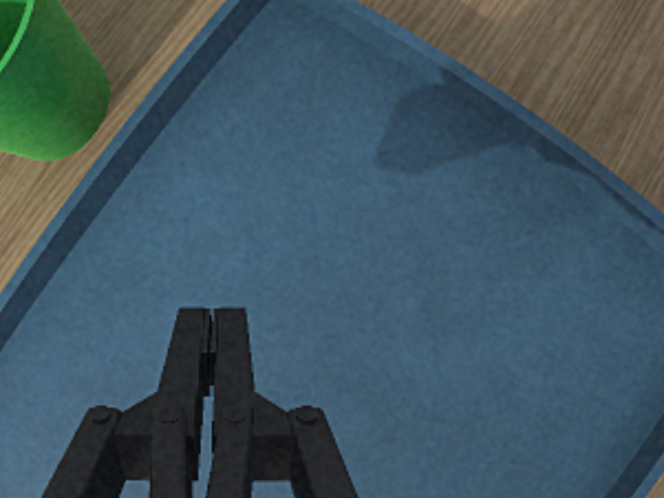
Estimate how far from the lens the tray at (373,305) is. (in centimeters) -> 21.5
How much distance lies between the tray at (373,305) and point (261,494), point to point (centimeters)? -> 8.3
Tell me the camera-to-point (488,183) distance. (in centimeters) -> 21.8
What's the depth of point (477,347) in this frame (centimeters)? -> 21.0
